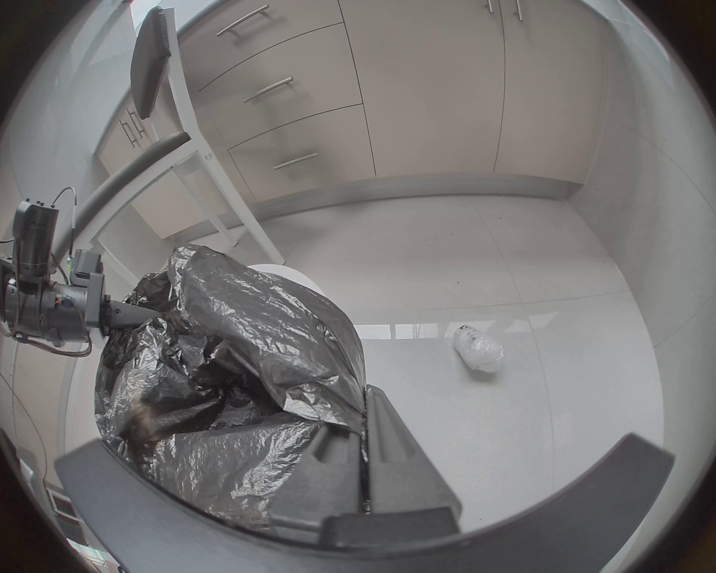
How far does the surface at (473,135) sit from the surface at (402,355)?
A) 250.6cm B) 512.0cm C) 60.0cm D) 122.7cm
C)

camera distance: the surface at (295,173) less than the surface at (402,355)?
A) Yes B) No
B)

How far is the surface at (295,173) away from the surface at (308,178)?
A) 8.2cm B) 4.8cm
B)

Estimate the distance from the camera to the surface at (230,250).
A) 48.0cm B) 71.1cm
B)

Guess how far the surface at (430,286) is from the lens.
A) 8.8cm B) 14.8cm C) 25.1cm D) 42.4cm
D)

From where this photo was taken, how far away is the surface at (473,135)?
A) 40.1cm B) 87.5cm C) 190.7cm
A)

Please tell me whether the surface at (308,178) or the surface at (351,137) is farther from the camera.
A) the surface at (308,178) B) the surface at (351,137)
A)

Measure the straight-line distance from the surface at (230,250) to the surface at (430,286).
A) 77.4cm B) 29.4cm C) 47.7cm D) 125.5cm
A)

